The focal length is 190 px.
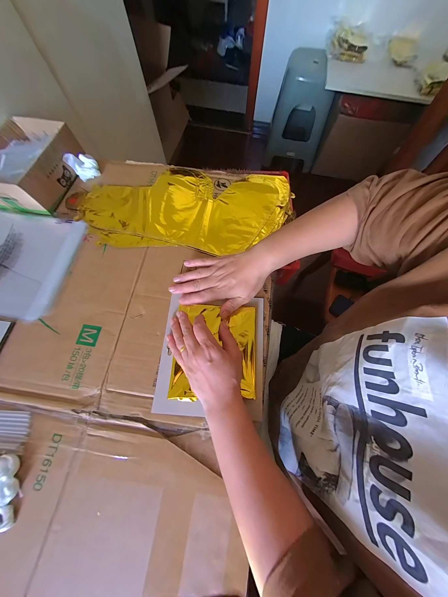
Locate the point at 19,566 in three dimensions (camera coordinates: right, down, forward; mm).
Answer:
(-247, 324, 233)

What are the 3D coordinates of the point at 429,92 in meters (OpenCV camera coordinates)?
(1.223, -1.223, 1.146)

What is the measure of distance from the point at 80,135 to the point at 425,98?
6.791 feet

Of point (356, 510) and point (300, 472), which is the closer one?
point (356, 510)

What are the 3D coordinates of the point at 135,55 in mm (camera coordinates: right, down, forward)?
(-395, -1086, 863)

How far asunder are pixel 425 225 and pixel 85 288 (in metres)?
0.492

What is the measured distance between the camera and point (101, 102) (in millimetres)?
1081

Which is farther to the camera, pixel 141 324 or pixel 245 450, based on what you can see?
pixel 141 324

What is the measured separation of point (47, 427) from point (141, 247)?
0.319 meters

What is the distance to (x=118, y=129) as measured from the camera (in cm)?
121.5

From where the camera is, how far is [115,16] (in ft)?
2.501

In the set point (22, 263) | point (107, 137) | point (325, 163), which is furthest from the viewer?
point (325, 163)

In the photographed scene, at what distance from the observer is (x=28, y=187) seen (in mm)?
359

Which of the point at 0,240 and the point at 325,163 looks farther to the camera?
the point at 325,163

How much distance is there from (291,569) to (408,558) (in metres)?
0.093

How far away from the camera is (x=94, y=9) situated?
0.759 metres

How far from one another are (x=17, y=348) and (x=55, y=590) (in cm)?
30.9

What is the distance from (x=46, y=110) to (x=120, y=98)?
0.418m

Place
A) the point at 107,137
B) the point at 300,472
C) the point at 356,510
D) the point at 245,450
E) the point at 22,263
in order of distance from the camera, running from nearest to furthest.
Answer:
the point at 356,510
the point at 245,450
the point at 300,472
the point at 22,263
the point at 107,137

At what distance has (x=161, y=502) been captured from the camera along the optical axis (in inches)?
9.96

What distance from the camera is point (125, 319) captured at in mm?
330

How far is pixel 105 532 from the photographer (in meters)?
0.239

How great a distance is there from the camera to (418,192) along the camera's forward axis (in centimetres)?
22.6
